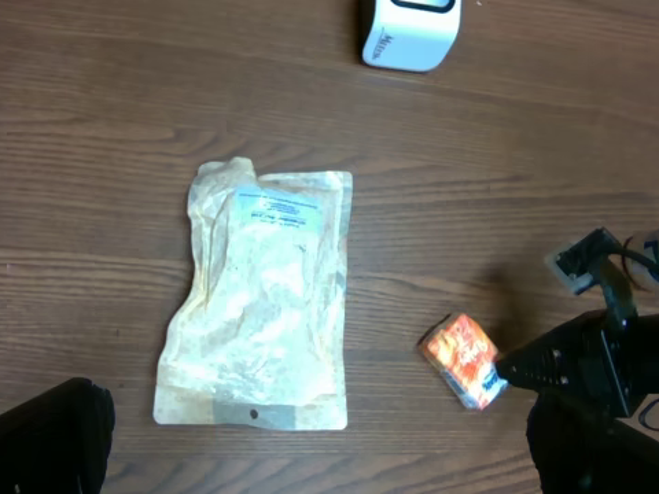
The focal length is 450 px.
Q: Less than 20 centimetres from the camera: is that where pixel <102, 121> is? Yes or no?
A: no
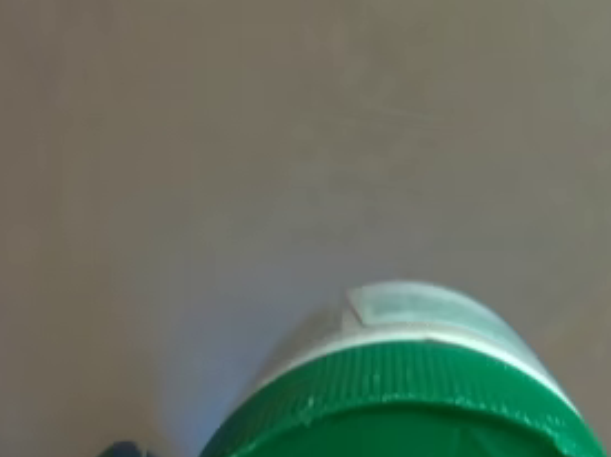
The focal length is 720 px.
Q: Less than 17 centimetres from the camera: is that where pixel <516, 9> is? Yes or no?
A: no
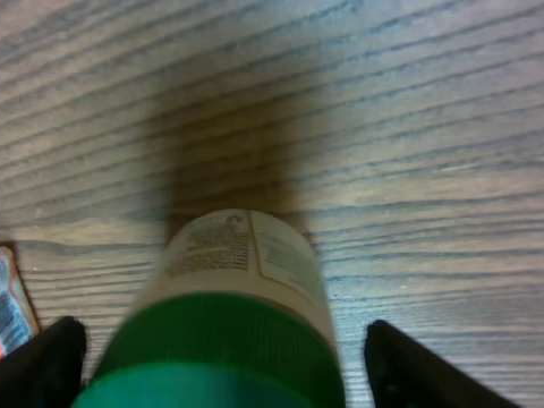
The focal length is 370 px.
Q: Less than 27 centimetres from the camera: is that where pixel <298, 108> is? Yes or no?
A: yes
